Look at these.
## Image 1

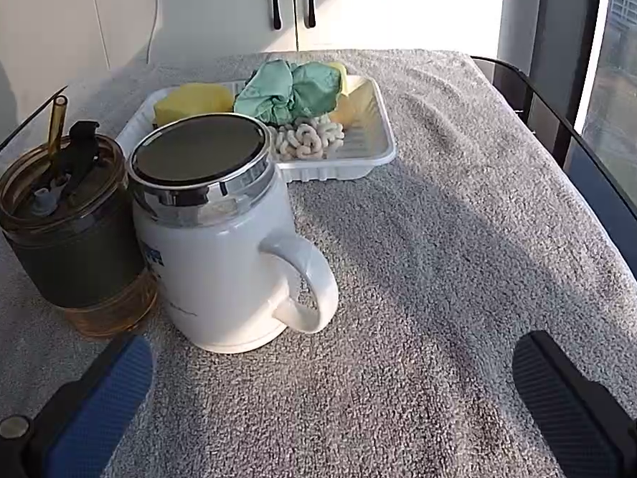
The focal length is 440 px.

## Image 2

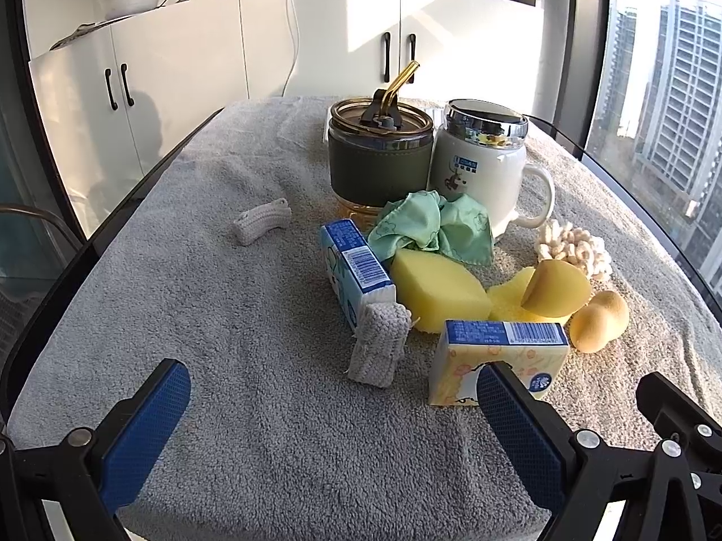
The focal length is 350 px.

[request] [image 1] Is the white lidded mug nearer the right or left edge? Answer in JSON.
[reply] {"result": "left"}
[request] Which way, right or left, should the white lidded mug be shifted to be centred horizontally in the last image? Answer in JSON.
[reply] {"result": "left"}
